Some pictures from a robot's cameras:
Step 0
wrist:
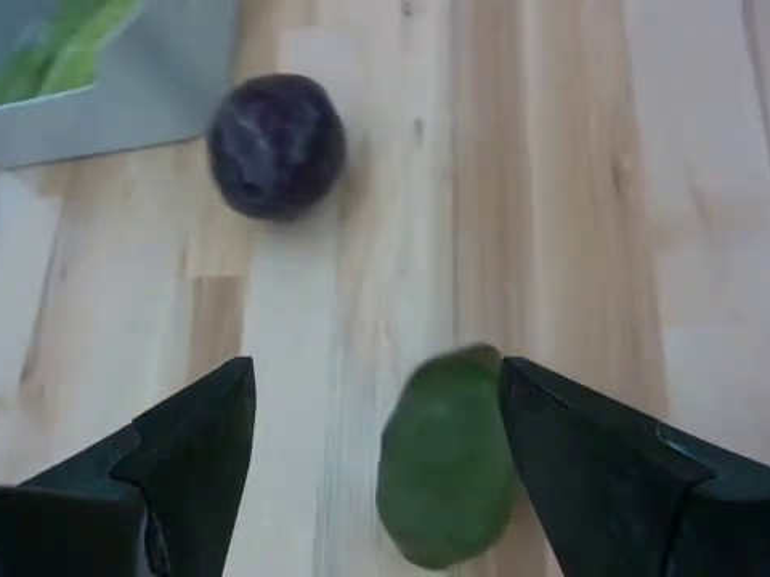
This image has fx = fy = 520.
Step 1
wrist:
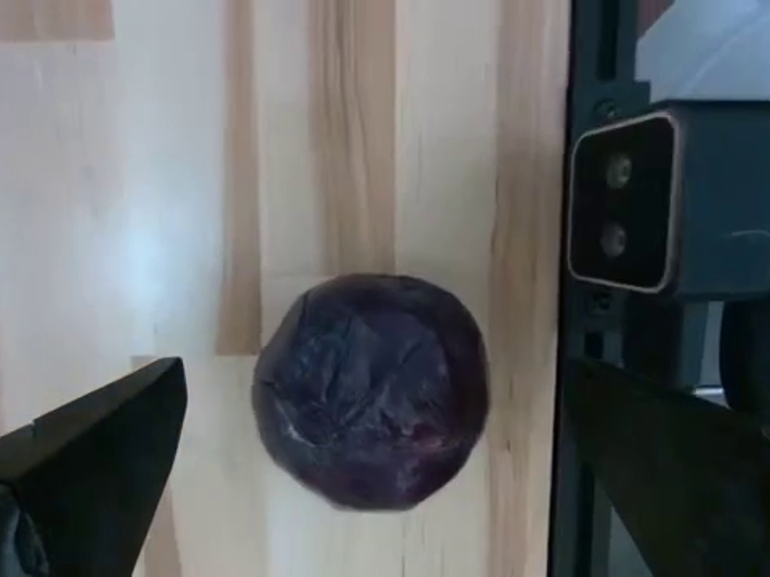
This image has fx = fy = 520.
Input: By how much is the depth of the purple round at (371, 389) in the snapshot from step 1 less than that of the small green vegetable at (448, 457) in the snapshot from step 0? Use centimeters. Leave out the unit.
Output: 4.5
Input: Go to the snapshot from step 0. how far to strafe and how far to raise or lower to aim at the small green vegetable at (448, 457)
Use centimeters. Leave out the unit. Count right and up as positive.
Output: (+2.8, -5.0)
